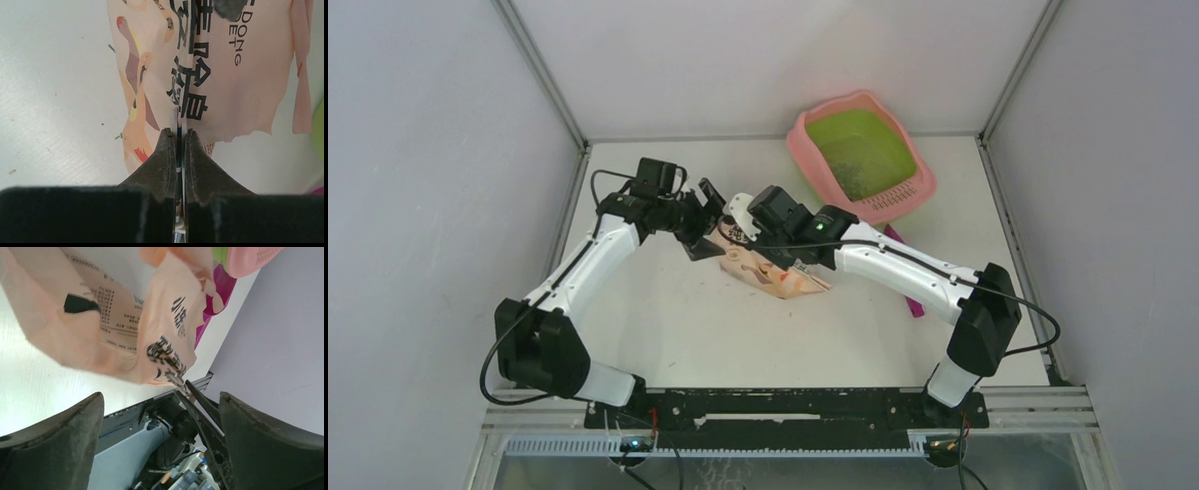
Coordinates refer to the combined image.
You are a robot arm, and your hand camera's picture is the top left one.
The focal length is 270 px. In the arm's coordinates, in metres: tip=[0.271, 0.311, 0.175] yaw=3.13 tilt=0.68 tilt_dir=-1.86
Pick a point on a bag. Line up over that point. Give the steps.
Bag: pixel (241, 79)
Going straight down, the gripper lands at: (150, 84)
Error right in the image ≈ 0.038 m
Error up in the image ≈ 0.028 m
Image right, in the arm's axes = (cos(yaw), sin(yaw)) = (cos(3.13), sin(3.13)) = (-1.000, 0.012)
Image up, in the arm's axes = (-sin(yaw), cos(yaw)) = (-0.012, -1.000)
Move = error right × image right + error up × image up = 0.038 × (-1.000, 0.012) + 0.028 × (-0.012, -1.000) = (-0.038, -0.028) m
New position = tip + move = (0.271, 0.311) + (-0.038, -0.028) = (0.233, 0.283) m
Distance to move = √((-0.038)² + (-0.028)²) = 0.047 m
Already lined up (within 0.02 m)? 0.047 ≥ 0.02, so no
